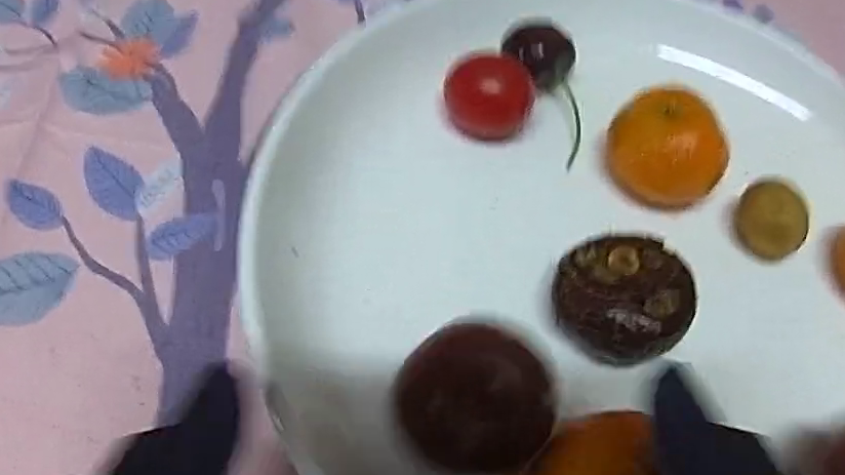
Please work out how wide the dark purple fruit at <475, 398> is. Give it in cm. Tell me briefly. My estimate is 4 centimetres.
Which sits in front relative to the camera, the olive-green small fruit at <772, 219> or the brown bumpy fruit at <624, 298>? Tell me briefly. Should be the brown bumpy fruit.
Order the dark purple fruit at <475, 398> and the dark cherry by distance to the camera: which is closest? Tell me briefly. It looks like the dark purple fruit is nearer.
What's the camera depth reading for the red cherry tomato (cm)? Tell me briefly. Somewhere near 21 centimetres.
How wide is the brown bumpy fruit at <624, 298>, for grasping purposes (cm)? Tell me briefly. Best guess: 4 centimetres.
